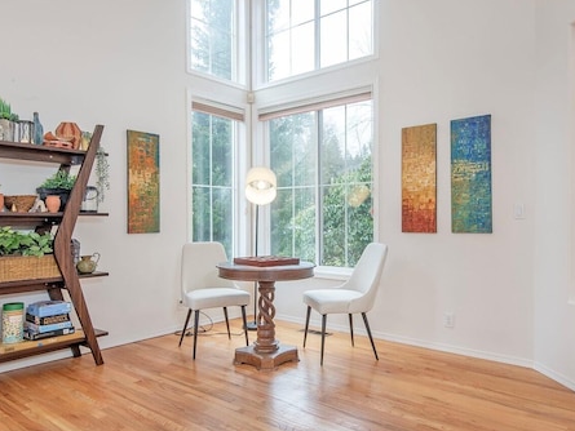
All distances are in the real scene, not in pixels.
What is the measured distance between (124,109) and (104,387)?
2.25 m

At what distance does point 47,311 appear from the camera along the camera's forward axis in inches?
123

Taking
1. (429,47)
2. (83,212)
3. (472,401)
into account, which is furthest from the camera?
(429,47)

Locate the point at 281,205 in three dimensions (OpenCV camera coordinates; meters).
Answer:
(-0.08, -0.10, 5.07)

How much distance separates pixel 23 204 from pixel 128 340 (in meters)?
1.51

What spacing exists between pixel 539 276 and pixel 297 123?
103 inches

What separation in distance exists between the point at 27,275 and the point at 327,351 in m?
2.25

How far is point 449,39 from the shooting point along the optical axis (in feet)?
12.7

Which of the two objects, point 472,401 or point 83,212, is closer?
point 472,401

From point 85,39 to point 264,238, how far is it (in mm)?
2567

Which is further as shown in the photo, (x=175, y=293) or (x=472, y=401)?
(x=175, y=293)

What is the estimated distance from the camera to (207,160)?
4.78m

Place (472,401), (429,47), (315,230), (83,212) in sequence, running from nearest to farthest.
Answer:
1. (472,401)
2. (83,212)
3. (429,47)
4. (315,230)

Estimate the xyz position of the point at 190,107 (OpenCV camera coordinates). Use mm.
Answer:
(-926, -1024, 4471)

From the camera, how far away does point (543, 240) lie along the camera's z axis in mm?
3382

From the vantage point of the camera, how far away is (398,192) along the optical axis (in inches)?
162

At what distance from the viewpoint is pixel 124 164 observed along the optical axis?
154 inches

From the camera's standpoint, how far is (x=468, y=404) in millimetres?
2742

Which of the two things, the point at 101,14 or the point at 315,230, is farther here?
the point at 315,230

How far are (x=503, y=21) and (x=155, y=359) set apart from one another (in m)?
3.60

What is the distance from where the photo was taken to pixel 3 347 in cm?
288

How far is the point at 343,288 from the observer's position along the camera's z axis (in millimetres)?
3998

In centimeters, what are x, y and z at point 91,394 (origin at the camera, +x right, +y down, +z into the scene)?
(-119, 108, 280)
